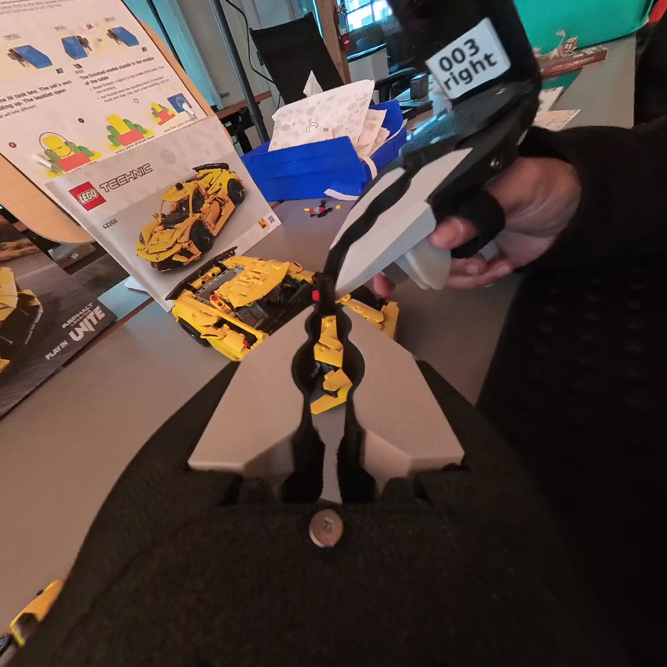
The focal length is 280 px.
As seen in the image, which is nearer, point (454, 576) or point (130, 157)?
point (454, 576)

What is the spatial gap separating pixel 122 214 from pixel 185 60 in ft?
15.812

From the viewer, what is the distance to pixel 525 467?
0.492 ft

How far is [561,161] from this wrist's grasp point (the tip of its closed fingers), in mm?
192

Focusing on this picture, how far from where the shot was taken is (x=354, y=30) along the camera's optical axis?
4688 millimetres

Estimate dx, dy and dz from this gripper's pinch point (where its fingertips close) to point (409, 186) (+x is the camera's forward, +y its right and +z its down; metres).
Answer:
(0.001, 0.042, -0.067)

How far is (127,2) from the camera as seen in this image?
119.48 inches

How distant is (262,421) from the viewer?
74 millimetres

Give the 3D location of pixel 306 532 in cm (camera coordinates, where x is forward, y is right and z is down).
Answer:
(4.9, -0.5, 3.5)

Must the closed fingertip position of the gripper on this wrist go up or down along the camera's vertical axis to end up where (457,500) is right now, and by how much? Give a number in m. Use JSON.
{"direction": "down", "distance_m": 0.049}

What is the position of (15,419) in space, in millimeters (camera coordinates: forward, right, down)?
(337, -383, 104)

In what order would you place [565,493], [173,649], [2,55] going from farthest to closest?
[2,55]
[565,493]
[173,649]

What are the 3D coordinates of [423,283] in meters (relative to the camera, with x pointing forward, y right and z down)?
(0.169, 0.054, -0.030)

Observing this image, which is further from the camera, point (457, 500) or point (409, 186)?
point (409, 186)

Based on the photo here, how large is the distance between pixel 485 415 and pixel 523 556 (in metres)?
0.142

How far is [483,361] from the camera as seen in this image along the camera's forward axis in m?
0.223

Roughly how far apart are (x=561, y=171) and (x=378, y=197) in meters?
0.126

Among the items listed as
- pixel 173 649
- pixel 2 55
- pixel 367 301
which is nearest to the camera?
pixel 173 649

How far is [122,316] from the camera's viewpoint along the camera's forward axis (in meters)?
0.451

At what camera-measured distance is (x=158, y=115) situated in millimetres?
444

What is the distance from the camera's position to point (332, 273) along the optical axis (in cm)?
15.3

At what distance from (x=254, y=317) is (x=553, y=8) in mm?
1345

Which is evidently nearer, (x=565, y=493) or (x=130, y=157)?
(x=565, y=493)

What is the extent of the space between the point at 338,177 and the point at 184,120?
27.2 cm

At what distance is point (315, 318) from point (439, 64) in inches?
6.89

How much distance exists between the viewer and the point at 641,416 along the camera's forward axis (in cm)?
15.3

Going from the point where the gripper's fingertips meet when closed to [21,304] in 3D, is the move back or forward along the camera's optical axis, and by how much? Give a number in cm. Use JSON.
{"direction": "forward", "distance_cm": 20.6}
